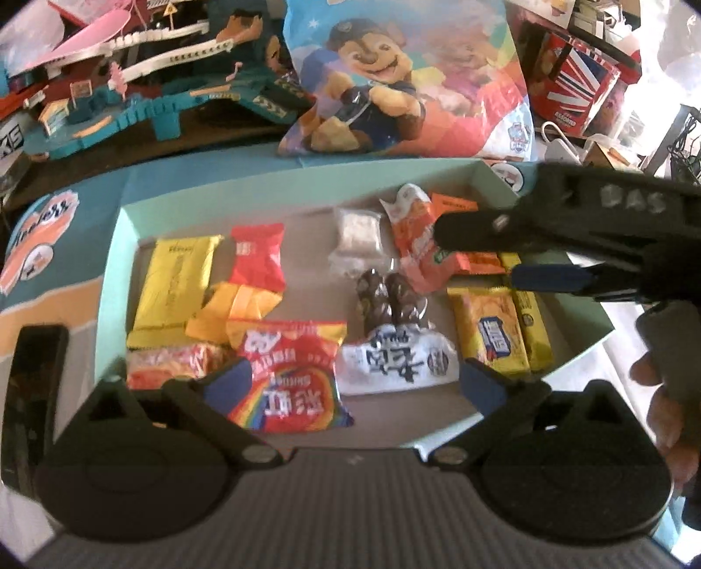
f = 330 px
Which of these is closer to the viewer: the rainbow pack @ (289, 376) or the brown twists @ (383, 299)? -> Going with the rainbow pack.
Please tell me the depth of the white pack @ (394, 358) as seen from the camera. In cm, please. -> Looks like 22.4 cm.
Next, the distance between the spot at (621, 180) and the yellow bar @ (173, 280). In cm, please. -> Looks like 28.0 cm.
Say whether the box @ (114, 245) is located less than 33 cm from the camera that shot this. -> Yes.
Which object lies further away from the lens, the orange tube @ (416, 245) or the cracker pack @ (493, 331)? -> That's the orange tube.
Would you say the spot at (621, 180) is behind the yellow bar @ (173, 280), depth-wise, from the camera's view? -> No.
